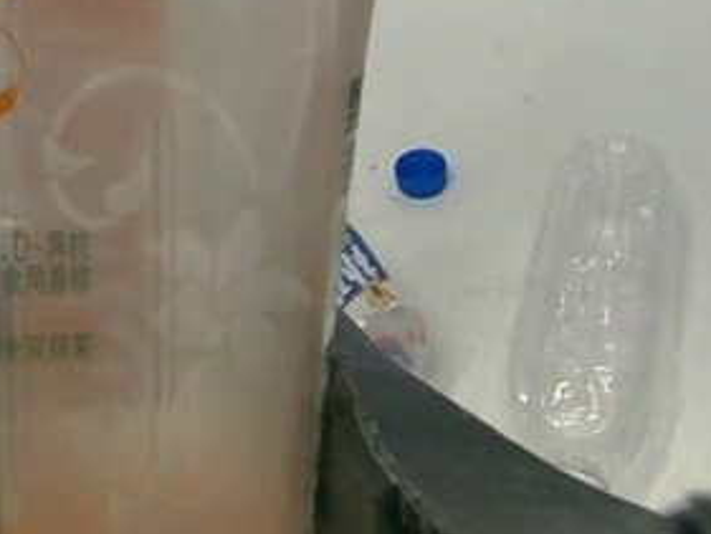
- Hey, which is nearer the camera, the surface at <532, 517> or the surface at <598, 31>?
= surface at <532, 517>
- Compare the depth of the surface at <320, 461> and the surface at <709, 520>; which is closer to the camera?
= surface at <709, 520>
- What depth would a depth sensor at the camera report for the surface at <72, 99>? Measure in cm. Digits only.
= 8.3
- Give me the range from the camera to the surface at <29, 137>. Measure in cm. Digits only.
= 8.4
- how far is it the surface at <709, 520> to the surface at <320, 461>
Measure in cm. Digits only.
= 6.0
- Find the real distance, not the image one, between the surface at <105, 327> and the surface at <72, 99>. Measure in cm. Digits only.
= 2.0
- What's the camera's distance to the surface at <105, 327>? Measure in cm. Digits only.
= 9.2
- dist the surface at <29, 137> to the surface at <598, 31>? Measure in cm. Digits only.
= 68.3
